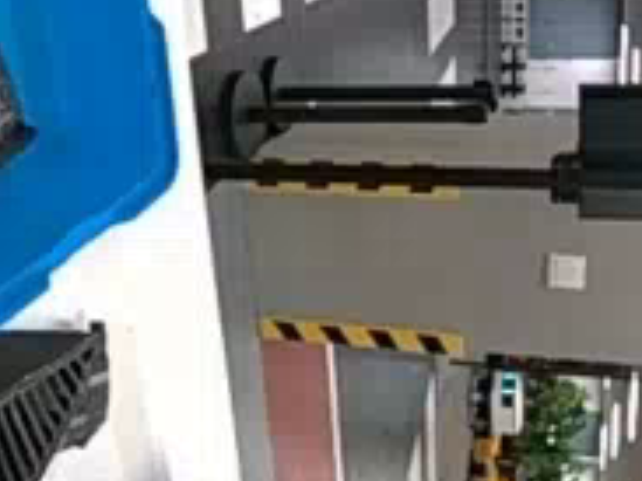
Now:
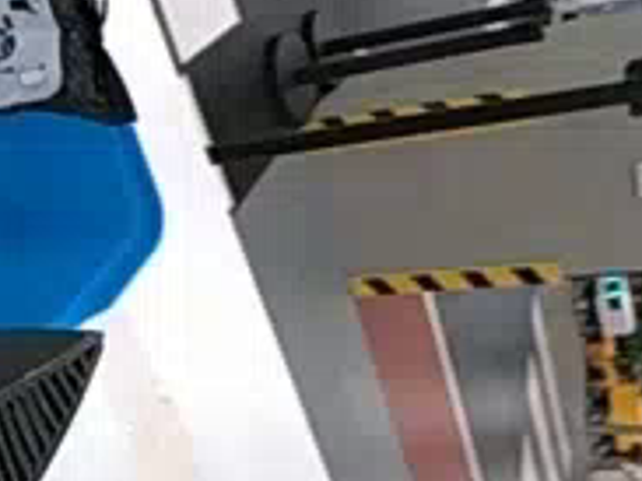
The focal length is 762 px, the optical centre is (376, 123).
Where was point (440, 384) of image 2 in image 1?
[326, 448]
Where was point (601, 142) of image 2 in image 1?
[520, 224]
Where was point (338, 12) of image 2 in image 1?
[299, 63]
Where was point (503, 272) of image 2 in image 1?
[409, 336]
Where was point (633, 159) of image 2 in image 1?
[546, 249]
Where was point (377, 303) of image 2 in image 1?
[280, 348]
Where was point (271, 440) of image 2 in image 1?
[201, 396]
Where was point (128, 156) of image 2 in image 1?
[163, 106]
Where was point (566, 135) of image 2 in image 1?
[491, 215]
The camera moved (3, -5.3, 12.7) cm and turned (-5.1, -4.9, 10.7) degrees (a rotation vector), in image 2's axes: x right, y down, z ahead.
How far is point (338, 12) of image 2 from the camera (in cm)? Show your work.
In image 1: (299, 63)
Lens distortion: small
With the camera's turn undone = (299, 63) rotated by (5.1, 4.9, -10.7) degrees = (347, 4)
Shift in x = 347 - 338 = 9 px, too small to triangulate
Estimated depth ≈ 331.5 cm
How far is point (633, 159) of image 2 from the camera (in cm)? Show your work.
In image 1: (546, 249)
Lens distortion: small
With the camera's turn undone = (546, 249) rotated by (5.1, 4.9, -10.7) degrees = (628, 142)
Shift in y = 142 - 159 = -17 px
Pixels from centre = 142 - 123 = 19 px
Depth = (focal length · move down - pixels from centre · move ahead) / shift = (762 · (-5.3) - 19 · 12.7) / (-17) = (-4038.6 - 241.3) / (-17) = -4279.9 / (-17) = 251.8 cm
